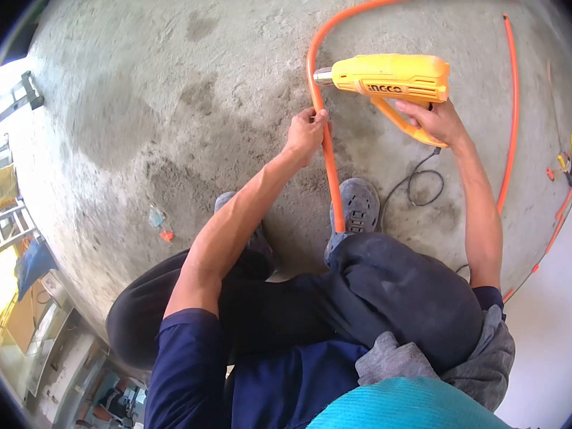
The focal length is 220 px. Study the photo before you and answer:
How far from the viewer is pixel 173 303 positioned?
0.249m

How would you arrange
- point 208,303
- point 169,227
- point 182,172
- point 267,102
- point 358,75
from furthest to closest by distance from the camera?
point 169,227 > point 182,172 > point 267,102 > point 358,75 > point 208,303

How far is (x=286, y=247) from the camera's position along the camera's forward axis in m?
0.633

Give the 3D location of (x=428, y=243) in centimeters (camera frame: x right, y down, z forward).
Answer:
(44.1, 9.0, 57.3)

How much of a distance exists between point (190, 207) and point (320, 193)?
0.375 metres

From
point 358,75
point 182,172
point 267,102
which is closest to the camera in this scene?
point 358,75

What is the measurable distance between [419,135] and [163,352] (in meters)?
0.526

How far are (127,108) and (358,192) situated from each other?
2.388 feet

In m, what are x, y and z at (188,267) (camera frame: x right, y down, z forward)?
(-0.139, 0.074, 0.285)

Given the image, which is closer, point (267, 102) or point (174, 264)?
point (174, 264)

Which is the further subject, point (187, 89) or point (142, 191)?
point (142, 191)

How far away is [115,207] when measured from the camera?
66.9cm

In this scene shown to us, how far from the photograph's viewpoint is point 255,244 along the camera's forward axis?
55.7cm

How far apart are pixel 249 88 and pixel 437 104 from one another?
396 millimetres

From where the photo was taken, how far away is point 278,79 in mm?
432

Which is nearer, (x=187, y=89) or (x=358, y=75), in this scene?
(x=358, y=75)

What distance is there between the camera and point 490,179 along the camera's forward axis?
1.493ft

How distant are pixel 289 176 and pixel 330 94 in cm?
23.9

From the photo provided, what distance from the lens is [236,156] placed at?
0.525m

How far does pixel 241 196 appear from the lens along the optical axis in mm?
330

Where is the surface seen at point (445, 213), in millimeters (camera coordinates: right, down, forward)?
(464, -6, 520)

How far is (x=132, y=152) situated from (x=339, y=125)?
62.3 centimetres

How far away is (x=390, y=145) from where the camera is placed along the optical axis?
0.470 meters
